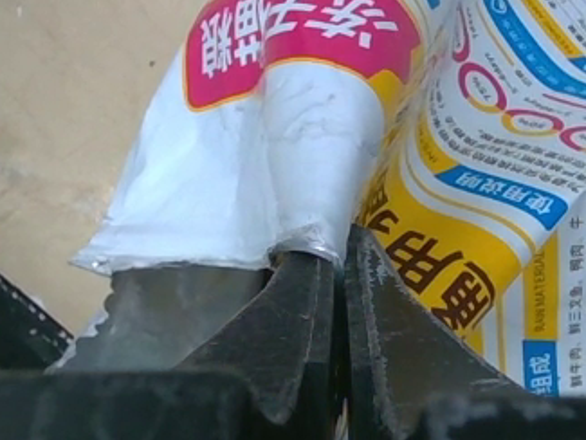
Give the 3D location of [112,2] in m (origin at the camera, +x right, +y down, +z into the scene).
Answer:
(-0.112, -0.136, 0.486)

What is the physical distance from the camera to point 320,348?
3.51 inches

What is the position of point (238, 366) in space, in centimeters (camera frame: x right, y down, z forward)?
(-0.5, 1.5, 8.4)

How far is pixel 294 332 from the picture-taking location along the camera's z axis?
93 mm

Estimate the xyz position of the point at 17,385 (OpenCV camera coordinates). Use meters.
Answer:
(-0.012, 0.007, 0.035)

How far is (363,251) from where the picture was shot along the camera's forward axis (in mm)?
126

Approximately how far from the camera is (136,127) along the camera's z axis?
18.97 inches

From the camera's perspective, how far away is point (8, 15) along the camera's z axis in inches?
20.03

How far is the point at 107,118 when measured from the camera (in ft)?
1.600

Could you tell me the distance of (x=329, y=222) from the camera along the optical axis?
0.128 meters

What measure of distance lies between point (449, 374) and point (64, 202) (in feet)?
1.462

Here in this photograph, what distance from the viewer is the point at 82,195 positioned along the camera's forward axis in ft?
1.617

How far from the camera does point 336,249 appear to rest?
127 millimetres
